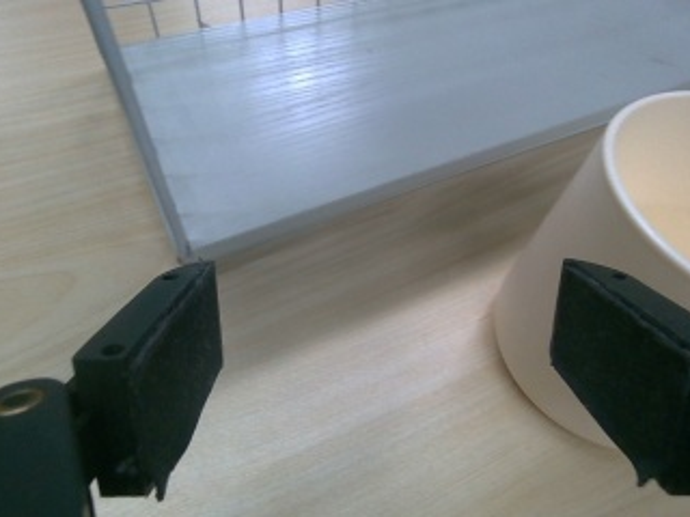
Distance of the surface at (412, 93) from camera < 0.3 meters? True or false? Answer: true
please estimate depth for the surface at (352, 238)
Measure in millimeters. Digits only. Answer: 214
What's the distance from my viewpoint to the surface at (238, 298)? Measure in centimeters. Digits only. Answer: 19.1
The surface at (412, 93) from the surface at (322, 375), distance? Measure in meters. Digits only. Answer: 0.160
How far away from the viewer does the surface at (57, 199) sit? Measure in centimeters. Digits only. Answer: 21.4
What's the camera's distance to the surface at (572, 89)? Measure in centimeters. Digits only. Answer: 26.5
